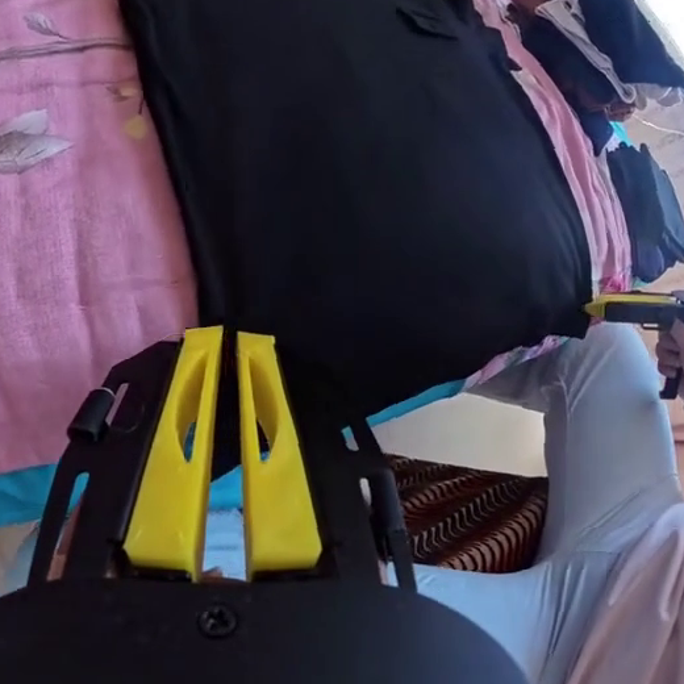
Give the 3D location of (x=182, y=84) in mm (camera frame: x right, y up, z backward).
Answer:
(-80, 146, -164)

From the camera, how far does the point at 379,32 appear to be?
27.9cm

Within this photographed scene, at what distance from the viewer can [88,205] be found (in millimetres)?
137

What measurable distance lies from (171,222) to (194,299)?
1.58 inches

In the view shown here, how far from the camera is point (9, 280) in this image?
11.4 cm

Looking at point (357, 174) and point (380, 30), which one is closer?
point (357, 174)

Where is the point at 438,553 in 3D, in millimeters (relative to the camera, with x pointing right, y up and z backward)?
(122, -234, -387)

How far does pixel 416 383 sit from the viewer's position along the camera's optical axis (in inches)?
10.77

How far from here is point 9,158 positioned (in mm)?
113

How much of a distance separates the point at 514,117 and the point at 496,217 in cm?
17.4

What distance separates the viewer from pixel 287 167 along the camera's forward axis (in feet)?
0.656

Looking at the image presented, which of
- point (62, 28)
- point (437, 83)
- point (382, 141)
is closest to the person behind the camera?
point (62, 28)

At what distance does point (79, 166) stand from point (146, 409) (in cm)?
14.0

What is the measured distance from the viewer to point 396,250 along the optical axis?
0.243 meters

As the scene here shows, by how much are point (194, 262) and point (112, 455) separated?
0.399ft

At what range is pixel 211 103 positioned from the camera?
17.5 cm

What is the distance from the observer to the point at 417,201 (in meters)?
0.257

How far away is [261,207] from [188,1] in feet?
0.531

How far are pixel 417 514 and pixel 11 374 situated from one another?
0.499 metres

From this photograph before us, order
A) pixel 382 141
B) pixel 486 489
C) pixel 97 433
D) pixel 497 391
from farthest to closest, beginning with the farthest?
pixel 497 391
pixel 486 489
pixel 382 141
pixel 97 433

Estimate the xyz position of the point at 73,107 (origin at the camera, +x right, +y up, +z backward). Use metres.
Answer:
(-0.130, 0.125, -0.132)

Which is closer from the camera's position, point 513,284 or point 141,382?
point 141,382

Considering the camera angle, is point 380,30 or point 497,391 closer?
point 380,30
